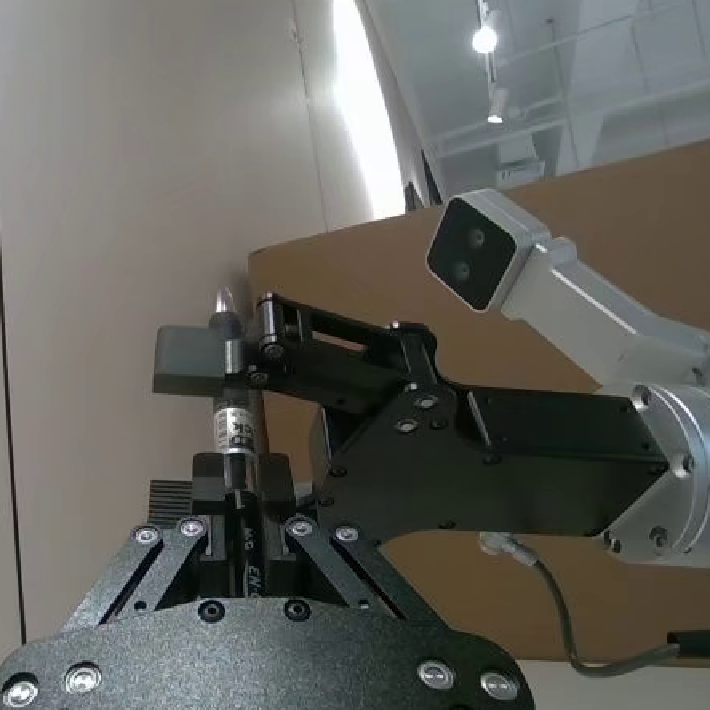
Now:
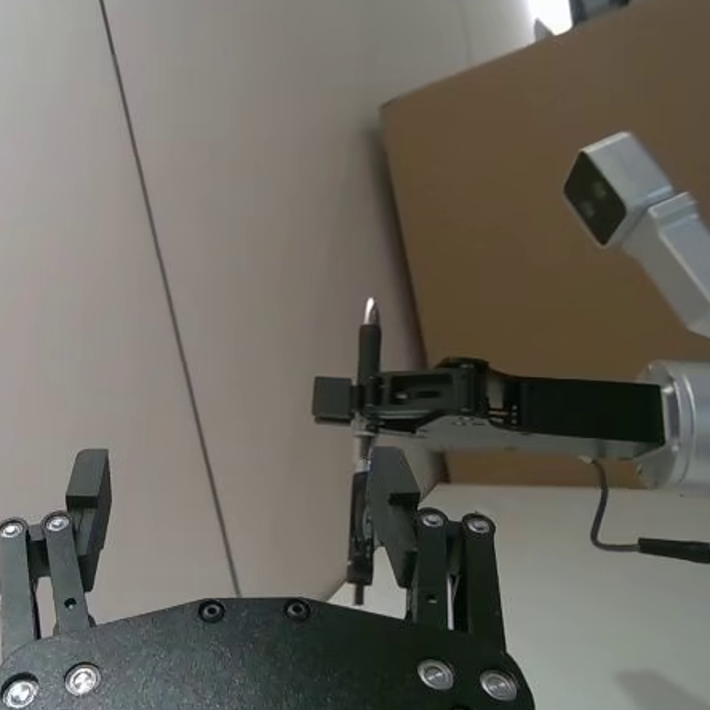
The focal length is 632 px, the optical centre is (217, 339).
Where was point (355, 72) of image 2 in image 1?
[229, 221]
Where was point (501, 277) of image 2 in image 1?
hidden
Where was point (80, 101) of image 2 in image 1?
out of view
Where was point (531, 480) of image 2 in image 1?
hidden
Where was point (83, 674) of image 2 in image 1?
on the gripper
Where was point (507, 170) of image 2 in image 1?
hidden
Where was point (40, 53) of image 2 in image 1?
out of view
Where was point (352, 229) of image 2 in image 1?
hidden
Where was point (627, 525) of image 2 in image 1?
hidden
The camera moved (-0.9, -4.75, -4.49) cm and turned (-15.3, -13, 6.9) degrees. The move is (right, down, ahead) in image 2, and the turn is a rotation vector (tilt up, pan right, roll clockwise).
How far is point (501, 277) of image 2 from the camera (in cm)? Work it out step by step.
In image 1: hidden, so can't triangulate
Depth ≈ 74.4 cm
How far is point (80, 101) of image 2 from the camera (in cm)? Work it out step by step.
In image 1: out of view, so can't triangulate
Depth ≈ 46.4 cm
